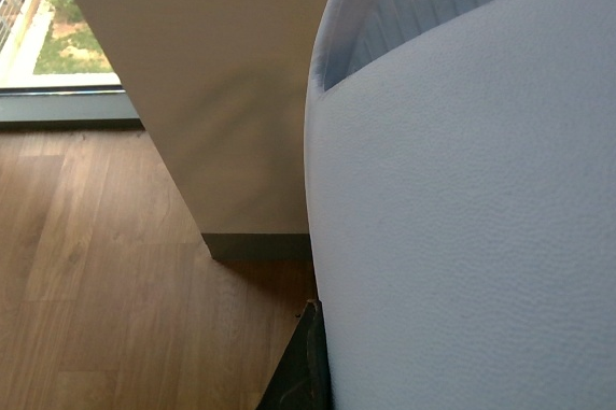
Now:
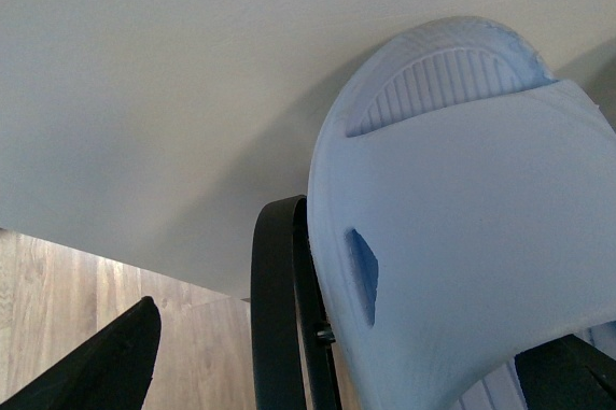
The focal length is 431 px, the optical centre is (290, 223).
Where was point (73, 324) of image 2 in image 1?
[14, 236]
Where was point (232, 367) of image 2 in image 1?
[167, 304]
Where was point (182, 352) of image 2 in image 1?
[122, 282]
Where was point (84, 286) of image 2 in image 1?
[36, 205]
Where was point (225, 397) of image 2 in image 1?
[154, 330]
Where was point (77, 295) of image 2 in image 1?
[26, 211]
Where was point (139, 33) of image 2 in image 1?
out of view
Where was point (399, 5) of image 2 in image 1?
out of view
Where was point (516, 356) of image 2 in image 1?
on the gripper
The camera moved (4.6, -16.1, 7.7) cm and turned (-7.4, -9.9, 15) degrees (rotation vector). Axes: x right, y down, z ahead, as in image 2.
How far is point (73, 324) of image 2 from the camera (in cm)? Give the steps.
Match in image 1: (14, 236)
Lens distortion: small
With the camera's turn undone = (14, 236) rotated by (7.4, 9.9, -15) degrees = (114, 238)
Parallax in y = 238 - 324 = -86 px
Pixels from centre = 238 - 223 = 15 px
Depth = (focal length * move down - pixels from centre * move ahead) / parallax = (431 * (-16.1) - 15 * 7.7) / (-86) = (-6939.1 - 115.5) / (-86) = -7054.6 / (-86) = 82.0 cm
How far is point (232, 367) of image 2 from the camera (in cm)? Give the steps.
Match in image 1: (167, 304)
Lens distortion: small
With the camera's turn undone = (167, 304) rotated by (7.4, 9.9, -15) degrees = (262, 264)
Parallax in y = 264 - 367 = -103 px
Pixels from centre = 264 - 223 = 41 px
Depth = (focal length * move down - pixels from centre * move ahead) / parallax = (431 * (-16.1) - 41 * 7.7) / (-103) = (-6939.1 - 315.7) / (-103) = -7254.8 / (-103) = 70.4 cm
